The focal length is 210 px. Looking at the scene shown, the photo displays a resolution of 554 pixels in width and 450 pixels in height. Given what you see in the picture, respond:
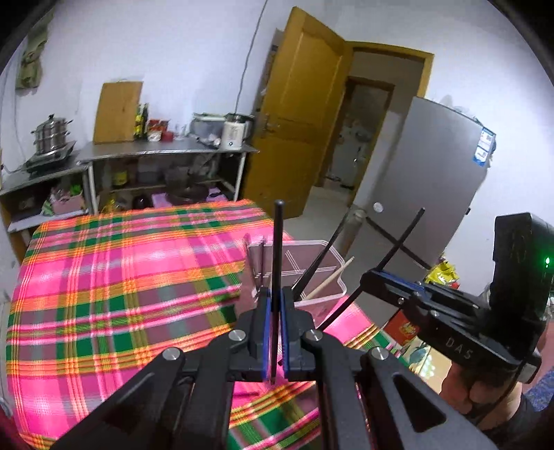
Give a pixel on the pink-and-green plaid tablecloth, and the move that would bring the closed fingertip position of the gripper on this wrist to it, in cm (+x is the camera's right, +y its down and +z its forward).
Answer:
[121,277], offset (-29.3, 4.2, 20.1)

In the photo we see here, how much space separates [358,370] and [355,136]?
4114mm

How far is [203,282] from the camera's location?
392mm

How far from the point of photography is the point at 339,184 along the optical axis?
3733 millimetres

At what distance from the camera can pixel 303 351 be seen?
0.238 feet

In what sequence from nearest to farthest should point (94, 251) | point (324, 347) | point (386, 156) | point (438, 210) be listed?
point (324, 347) → point (94, 251) → point (438, 210) → point (386, 156)

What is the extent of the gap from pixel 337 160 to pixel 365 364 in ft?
12.655

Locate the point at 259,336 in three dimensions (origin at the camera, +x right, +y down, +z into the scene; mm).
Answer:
(-6, 39, 79)

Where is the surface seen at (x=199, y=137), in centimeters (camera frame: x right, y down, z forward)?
(-53.5, -72.7, 135.4)

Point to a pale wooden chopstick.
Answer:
[332, 279]

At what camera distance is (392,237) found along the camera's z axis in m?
1.022

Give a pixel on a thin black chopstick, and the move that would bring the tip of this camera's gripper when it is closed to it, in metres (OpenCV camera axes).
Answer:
[277,249], offset (0.002, -0.029, -0.031)

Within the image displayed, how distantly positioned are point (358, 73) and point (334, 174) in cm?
186.1

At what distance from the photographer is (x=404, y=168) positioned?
88.9 cm

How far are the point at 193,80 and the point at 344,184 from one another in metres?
3.274

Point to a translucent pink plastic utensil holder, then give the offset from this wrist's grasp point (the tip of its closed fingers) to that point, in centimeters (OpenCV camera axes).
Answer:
(305, 256), offset (5.3, -0.3, 22.6)

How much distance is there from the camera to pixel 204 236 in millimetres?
515

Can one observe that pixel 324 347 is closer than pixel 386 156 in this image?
Yes

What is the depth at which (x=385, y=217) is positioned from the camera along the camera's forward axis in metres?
1.035

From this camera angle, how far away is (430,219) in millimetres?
831

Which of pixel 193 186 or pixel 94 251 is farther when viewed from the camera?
pixel 193 186
